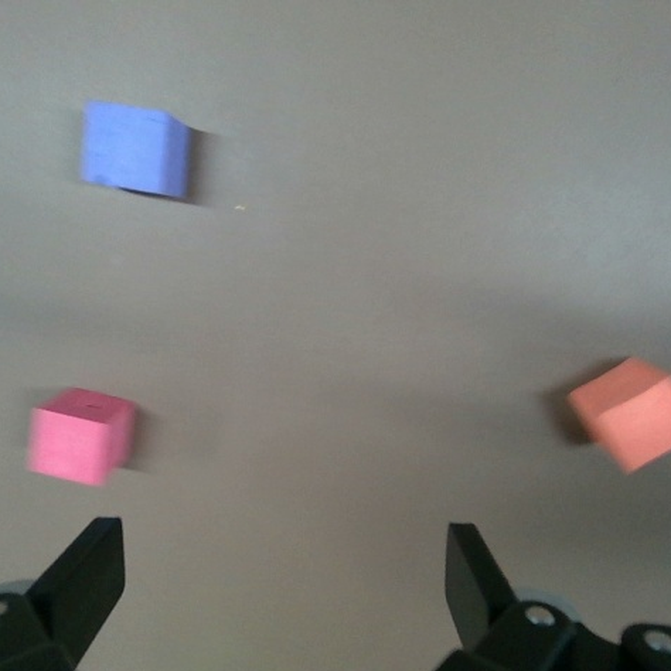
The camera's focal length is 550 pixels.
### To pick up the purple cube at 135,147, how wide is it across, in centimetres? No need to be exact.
6 cm

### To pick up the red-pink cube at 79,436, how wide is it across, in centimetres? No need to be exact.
10 cm

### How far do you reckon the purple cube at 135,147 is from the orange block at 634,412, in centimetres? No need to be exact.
44 cm

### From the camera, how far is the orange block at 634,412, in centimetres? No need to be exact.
43 cm

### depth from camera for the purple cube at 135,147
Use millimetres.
405 mm

